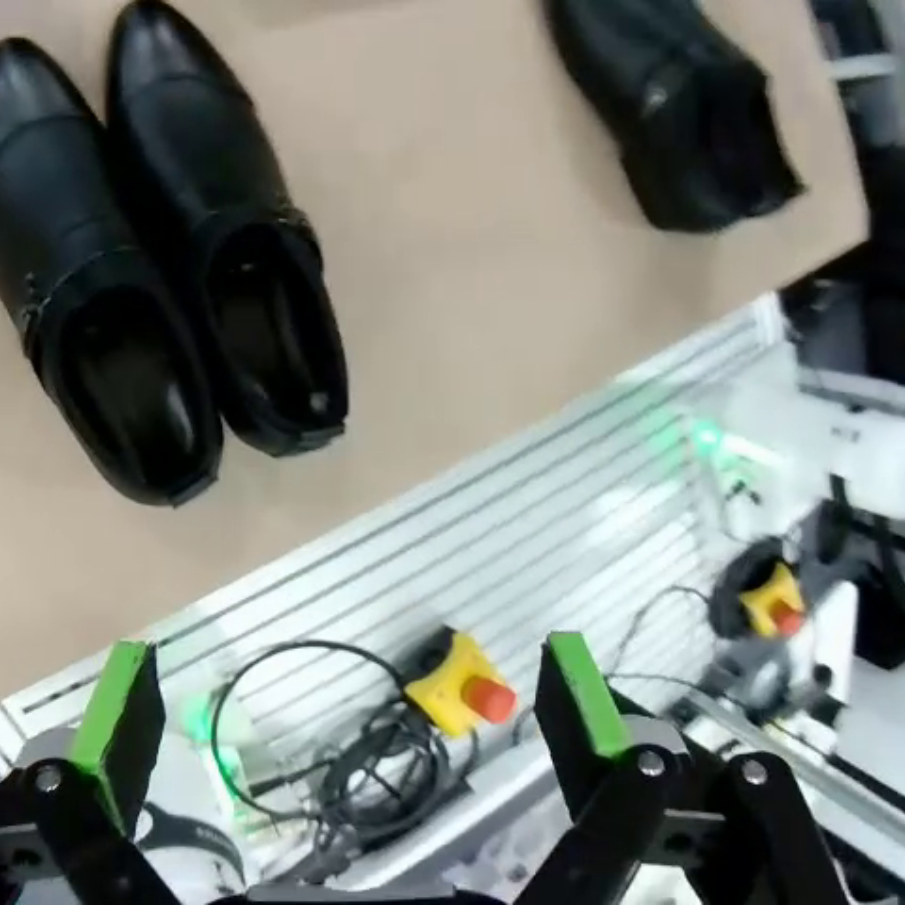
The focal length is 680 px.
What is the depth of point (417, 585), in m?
0.67
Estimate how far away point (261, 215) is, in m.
0.30
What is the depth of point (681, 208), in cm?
46.2
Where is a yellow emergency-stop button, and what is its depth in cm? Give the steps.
Location: (459, 685)
Edges: (434, 725), (491, 664)
Apparent size = √((491 - 434)² + (725 - 664)²) = 83 px
Physical size ≈ 8.0 cm
Distance from the camera = focal length × physical size / apparent size = 680 × 8.0 / 83 = 65.5 cm
